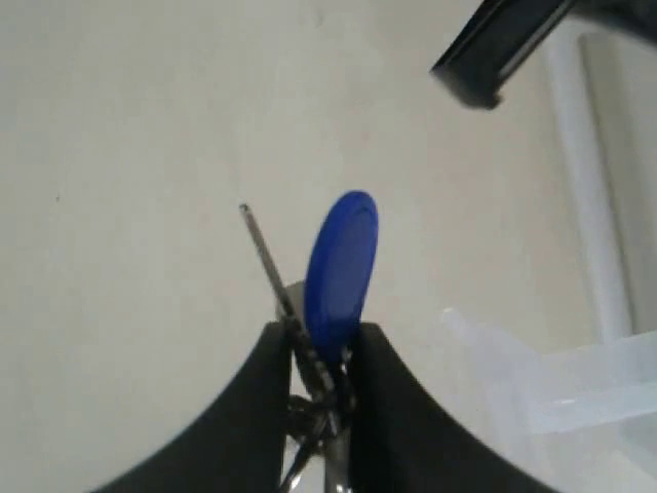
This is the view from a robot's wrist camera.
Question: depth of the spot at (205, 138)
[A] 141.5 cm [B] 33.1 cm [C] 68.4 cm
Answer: B

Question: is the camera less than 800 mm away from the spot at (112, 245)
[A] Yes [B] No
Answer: A

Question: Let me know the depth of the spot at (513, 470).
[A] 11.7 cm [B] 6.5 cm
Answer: B

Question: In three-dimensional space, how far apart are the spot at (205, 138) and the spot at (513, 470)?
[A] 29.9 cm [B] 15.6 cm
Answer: A

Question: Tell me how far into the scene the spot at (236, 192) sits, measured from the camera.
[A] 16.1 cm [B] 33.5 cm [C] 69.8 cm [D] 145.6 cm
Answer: B

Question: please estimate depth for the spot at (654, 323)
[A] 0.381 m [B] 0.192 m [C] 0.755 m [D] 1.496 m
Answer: A

